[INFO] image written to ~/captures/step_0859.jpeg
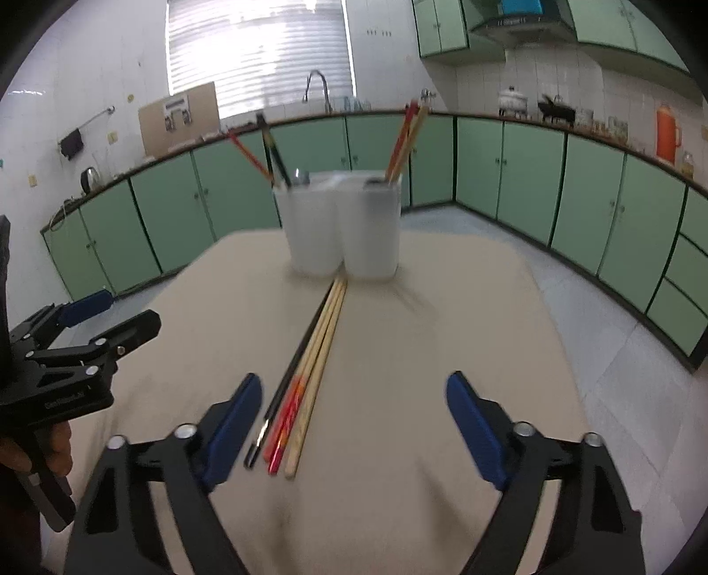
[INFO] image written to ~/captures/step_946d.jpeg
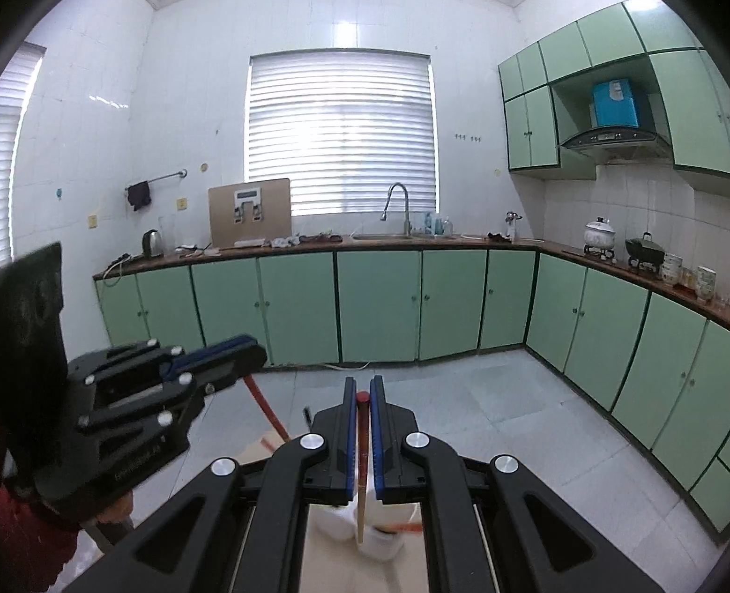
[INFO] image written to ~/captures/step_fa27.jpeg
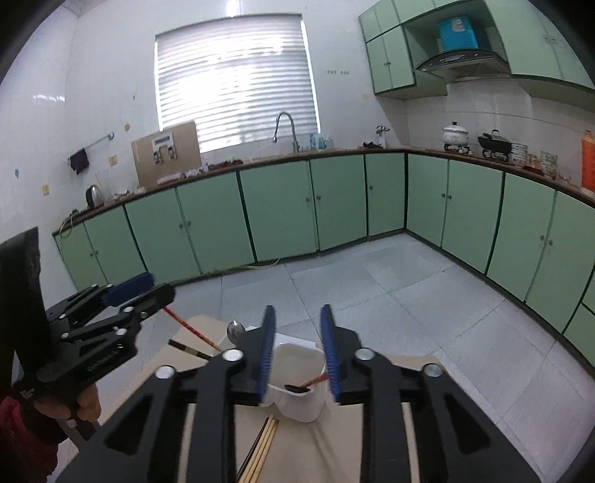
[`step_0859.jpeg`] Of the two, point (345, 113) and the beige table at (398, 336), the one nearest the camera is the beige table at (398, 336).
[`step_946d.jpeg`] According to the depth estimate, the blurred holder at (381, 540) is 26.2 centimetres from the camera.
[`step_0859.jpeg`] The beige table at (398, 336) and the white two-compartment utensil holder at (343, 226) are 14.0 centimetres apart.
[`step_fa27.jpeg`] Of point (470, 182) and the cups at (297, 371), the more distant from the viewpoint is point (470, 182).
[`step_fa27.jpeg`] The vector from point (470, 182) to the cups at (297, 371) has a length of 151.8 centimetres.
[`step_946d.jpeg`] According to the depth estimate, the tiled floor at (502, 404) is 136.1 centimetres from the camera.
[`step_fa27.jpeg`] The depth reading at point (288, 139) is 189.6 centimetres.
